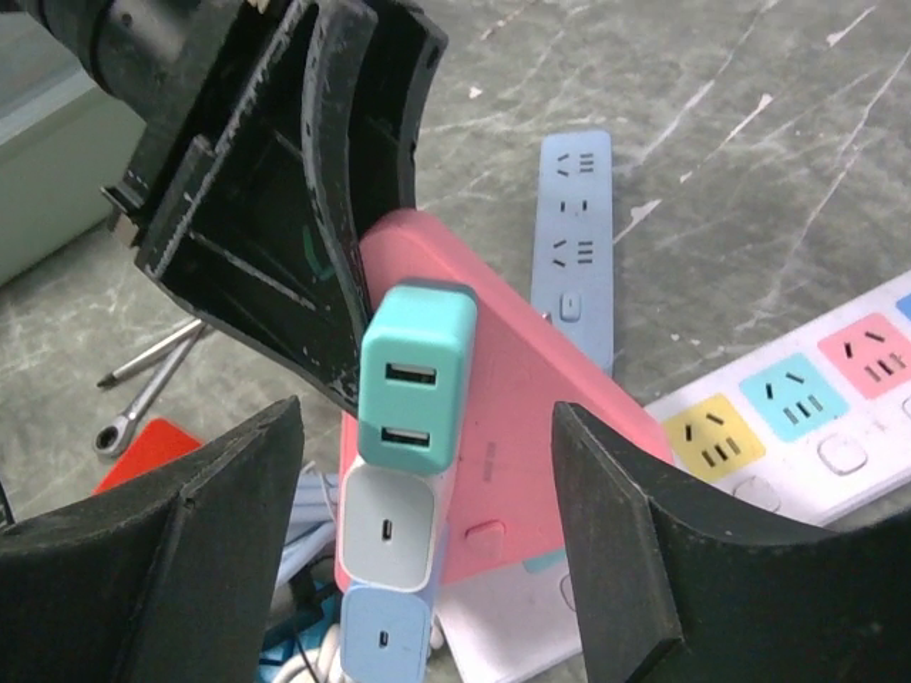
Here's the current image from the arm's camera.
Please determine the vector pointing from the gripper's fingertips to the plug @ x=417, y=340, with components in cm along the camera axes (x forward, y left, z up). -0.1, 0.3, 1.8
